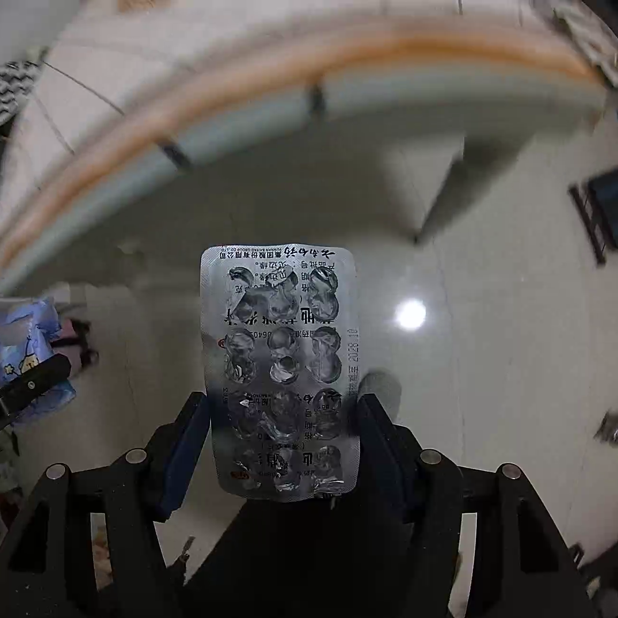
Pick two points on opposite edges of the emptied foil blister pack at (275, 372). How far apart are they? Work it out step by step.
Actual size ≈ 6.4 cm
Endpoints: (205, 374), (358, 371)
Size in the image = √((358 − 205)² + (374 − 371)²) = 153 px
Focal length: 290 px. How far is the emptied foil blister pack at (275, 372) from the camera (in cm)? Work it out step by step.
Distance from the camera = focal length × actual size / size in the image = 290 × 6.4 / 153 = 12.1 cm
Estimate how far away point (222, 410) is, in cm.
11.8
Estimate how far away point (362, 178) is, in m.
0.774
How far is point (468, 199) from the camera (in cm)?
34.7
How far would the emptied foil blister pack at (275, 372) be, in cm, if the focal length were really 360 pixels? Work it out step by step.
Distance from the camera = focal length × actual size / size in the image = 360 × 6.4 / 153 = 15.1 cm
